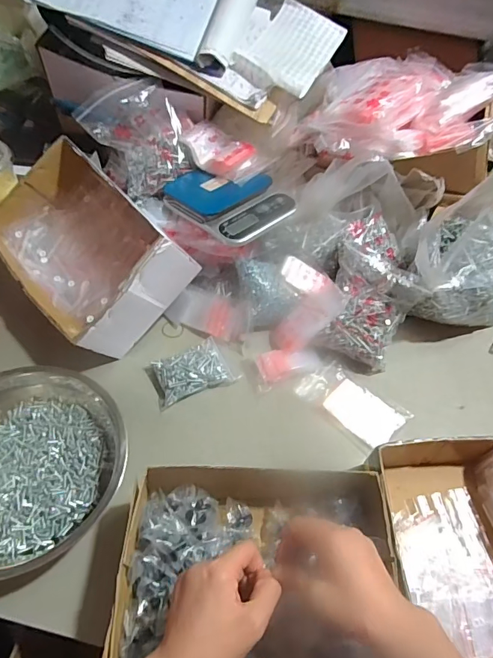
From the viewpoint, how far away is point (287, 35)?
78.4 centimetres

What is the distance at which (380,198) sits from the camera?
0.743m

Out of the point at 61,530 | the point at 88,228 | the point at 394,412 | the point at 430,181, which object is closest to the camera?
the point at 61,530

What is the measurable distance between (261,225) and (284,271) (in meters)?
0.077

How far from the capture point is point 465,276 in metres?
0.605

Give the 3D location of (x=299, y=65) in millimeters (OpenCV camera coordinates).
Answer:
(89, -430, 749)

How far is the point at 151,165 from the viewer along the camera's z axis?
29.84 inches

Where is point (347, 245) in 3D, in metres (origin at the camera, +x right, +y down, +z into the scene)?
(0.162, -0.131, 0.693)

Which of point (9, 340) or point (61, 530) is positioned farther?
point (9, 340)

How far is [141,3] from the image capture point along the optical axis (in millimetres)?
739

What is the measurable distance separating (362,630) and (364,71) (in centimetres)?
77.8

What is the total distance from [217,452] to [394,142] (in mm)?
542

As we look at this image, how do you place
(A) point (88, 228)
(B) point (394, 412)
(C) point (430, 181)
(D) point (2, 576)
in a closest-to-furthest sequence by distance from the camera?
(D) point (2, 576), (B) point (394, 412), (C) point (430, 181), (A) point (88, 228)

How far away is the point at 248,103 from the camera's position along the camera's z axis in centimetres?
71.5

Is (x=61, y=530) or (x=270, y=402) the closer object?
(x=61, y=530)

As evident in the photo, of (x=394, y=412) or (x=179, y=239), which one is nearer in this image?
(x=394, y=412)

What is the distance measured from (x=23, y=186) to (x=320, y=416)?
0.578 meters

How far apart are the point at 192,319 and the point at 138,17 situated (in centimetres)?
46.7

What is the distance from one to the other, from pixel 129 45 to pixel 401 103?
1.384 ft

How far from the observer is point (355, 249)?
69.0 centimetres

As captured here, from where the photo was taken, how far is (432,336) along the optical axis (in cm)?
71.4

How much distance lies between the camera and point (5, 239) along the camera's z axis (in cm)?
72.4

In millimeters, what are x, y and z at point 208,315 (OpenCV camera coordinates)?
(-59, -19, 708)
